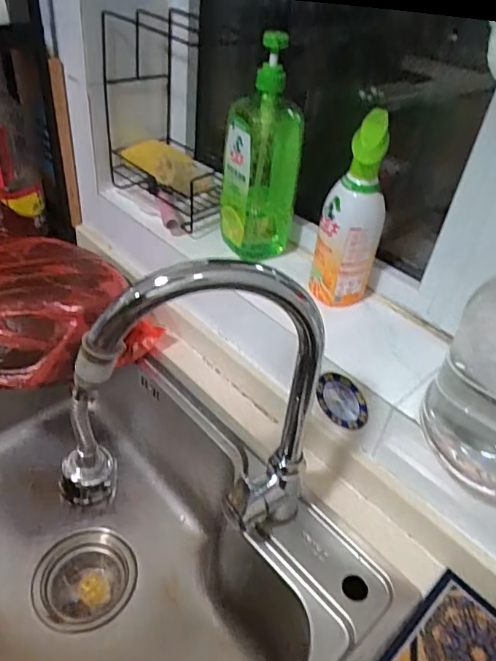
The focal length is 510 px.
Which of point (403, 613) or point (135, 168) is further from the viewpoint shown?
point (135, 168)

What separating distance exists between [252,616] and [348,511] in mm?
180

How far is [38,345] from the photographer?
648mm

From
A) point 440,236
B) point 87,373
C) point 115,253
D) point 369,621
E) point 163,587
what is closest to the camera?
point 87,373

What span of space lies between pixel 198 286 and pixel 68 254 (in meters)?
0.463

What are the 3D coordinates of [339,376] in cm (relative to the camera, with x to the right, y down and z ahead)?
(10.6, 5.3, 59.7)

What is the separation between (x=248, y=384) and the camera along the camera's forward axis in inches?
28.14

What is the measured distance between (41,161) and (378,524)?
73.3cm

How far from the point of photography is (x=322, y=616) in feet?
1.716

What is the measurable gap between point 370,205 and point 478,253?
13.1 centimetres

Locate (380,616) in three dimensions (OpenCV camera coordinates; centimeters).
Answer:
(13.3, 28.7, 51.6)

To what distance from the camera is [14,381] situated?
0.650m

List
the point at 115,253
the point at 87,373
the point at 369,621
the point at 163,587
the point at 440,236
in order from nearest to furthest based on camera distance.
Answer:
1. the point at 87,373
2. the point at 369,621
3. the point at 440,236
4. the point at 163,587
5. the point at 115,253

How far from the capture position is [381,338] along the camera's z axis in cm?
63.8

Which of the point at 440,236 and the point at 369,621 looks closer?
the point at 369,621

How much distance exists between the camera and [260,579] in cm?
62.3

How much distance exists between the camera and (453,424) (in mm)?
510

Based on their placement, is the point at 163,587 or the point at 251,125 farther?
the point at 163,587

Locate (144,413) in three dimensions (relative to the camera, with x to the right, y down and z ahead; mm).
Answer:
(-186, 149, 928)

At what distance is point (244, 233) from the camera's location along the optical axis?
74.0 cm

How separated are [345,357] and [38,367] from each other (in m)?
0.381

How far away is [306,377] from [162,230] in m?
0.406

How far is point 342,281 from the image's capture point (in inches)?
25.60
